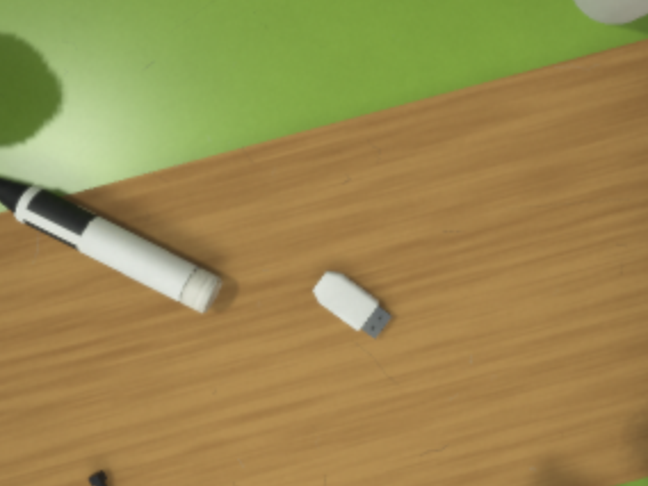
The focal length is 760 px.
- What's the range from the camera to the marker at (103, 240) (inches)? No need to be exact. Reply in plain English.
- About 14 inches.
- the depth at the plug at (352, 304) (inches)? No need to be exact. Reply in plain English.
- Roughly 14 inches from the viewpoint.
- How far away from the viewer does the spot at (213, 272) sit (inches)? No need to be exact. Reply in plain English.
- Around 15 inches.
